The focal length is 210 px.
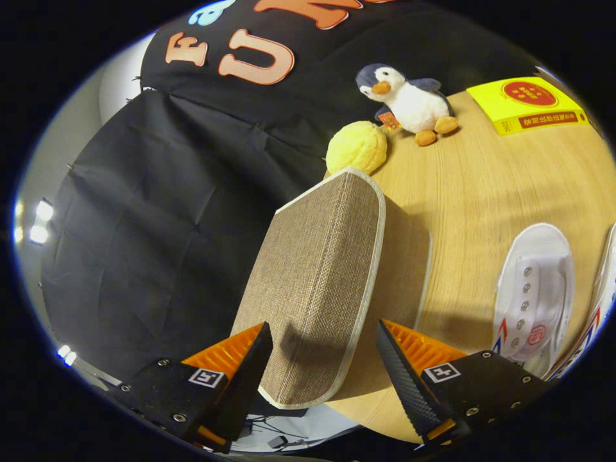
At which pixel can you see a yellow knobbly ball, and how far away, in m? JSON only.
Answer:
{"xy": [357, 147], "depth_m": 0.447}

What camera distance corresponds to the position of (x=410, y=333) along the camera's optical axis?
0.109m

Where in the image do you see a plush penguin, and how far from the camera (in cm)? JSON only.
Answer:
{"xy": [410, 102], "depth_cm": 31.8}

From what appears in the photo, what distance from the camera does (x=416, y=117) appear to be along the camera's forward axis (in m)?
0.336

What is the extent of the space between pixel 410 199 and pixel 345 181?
0.681 feet

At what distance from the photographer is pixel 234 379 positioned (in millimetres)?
70

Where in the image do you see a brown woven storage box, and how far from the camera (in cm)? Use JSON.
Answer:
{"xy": [321, 257], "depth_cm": 16.5}

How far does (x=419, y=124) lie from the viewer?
34.4 centimetres

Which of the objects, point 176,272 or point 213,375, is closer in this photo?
point 213,375

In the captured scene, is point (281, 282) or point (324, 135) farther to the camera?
point (324, 135)

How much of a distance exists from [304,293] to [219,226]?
0.884 metres

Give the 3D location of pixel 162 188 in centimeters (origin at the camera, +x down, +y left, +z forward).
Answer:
(-23.8, 70.2, 82.1)

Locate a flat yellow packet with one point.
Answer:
(529, 104)

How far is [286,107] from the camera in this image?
2.669 feet

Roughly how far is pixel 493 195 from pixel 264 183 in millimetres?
1033

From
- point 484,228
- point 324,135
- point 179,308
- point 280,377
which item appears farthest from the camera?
point 324,135

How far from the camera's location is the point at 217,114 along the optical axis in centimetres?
89.6

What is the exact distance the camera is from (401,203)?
0.354 m

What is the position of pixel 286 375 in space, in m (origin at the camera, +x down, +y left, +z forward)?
(0.126, 0.019, 0.125)

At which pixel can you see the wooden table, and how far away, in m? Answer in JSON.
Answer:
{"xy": [481, 187], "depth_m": 0.223}

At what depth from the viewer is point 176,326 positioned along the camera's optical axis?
0.758 metres

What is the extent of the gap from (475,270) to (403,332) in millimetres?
158
